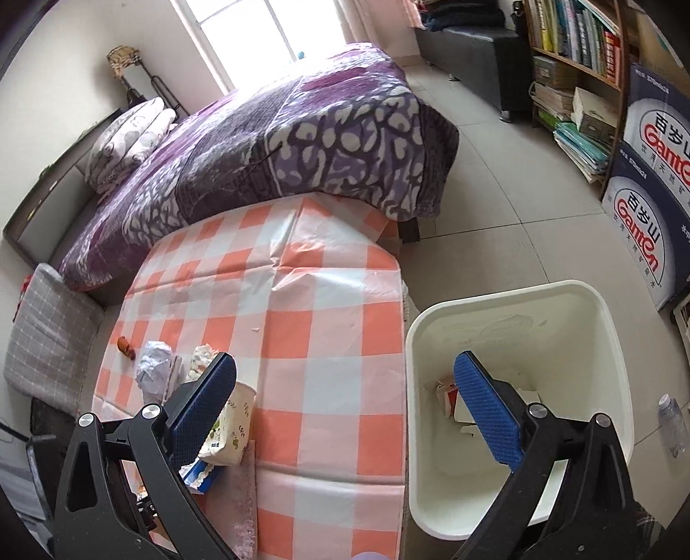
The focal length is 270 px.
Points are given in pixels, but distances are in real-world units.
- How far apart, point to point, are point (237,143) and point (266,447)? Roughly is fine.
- Approx. 53 centimetres
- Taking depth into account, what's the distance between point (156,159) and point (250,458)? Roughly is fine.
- Approx. 140 centimetres
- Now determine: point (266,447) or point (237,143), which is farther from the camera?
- Point (237,143)
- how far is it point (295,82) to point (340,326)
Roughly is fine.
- Approx. 83 centimetres
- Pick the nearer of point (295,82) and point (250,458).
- Point (250,458)
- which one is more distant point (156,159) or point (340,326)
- Point (156,159)
